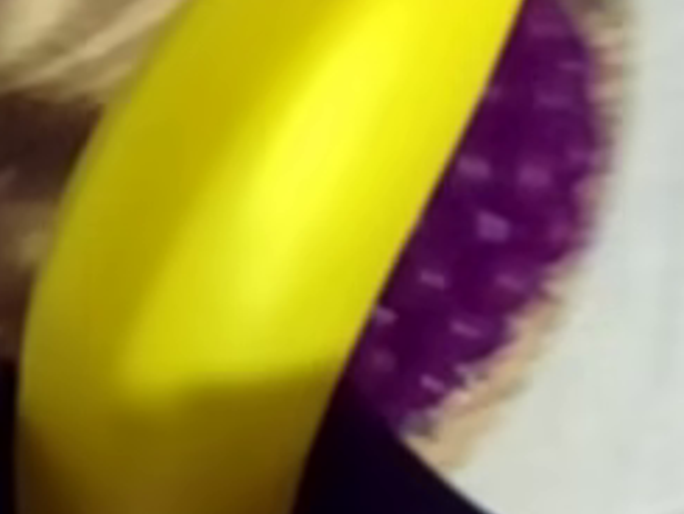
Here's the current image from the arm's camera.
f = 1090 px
real distance the banana @ (x=311, y=188) to pixel (x=534, y=392)	9.9 inches
real distance pixel (x=512, y=465) to pixel (x=623, y=233)	3.2 inches
real distance pixel (x=202, y=358) to pixel (x=531, y=451)	10.2 inches
real distance pixel (x=660, y=263) to pixel (x=20, y=224)	7.9 inches
